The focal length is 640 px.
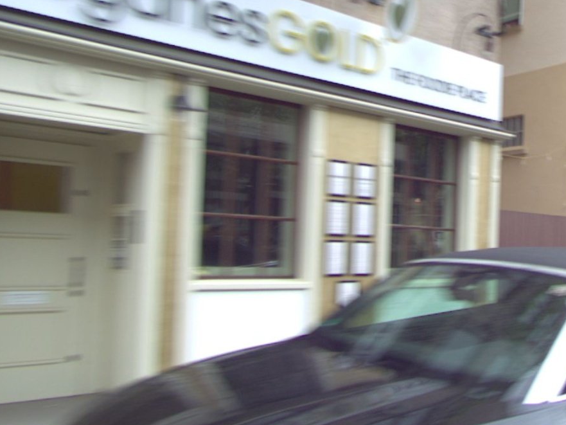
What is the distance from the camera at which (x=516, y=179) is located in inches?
411

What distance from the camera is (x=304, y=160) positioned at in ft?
19.4

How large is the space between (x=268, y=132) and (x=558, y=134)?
6.03m

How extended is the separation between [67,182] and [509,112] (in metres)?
7.65

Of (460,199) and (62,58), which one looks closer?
(62,58)

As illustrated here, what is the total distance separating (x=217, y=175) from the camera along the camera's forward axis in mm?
12847

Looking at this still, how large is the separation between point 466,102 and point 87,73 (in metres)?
3.83

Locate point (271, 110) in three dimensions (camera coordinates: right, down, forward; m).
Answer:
(-0.10, -1.07, 7.13)

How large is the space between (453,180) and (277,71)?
2.48 meters

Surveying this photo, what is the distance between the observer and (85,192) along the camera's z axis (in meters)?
5.76

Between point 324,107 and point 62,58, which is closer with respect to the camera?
point 62,58

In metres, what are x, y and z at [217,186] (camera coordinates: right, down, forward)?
(-1.20, -0.49, 12.82)

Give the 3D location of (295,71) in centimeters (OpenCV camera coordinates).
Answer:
(12, -118, 566)

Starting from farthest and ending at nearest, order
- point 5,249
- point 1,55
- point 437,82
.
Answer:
point 437,82 > point 5,249 > point 1,55

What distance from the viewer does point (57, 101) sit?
480 centimetres

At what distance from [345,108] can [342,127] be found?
0.18 metres

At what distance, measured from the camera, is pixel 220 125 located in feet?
29.1

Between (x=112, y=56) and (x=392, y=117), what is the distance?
2601mm

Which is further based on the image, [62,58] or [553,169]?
[553,169]

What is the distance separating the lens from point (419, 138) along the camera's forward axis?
308 inches

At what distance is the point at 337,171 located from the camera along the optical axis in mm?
5927

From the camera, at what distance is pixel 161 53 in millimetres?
5011

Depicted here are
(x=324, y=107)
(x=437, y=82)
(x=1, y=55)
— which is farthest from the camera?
(x=437, y=82)
